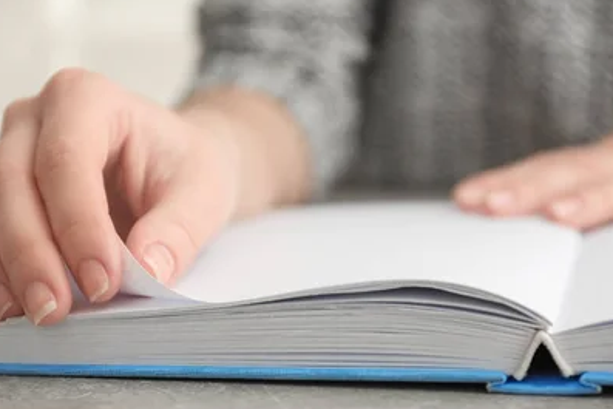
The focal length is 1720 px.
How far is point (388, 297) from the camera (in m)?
0.421
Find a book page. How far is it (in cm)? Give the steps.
Pixel: (386, 252)
Edge pixels: (139, 292), (578, 249)
Size in the image = √((578 − 139)² + (292 − 249)²) = 441 px
True size ≈ 12.2 cm
Distance = focal length × true size ÷ size in the image = 1720 × 12.2 ÷ 441 = 47.6 cm
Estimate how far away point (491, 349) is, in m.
0.415
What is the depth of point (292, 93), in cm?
70.3
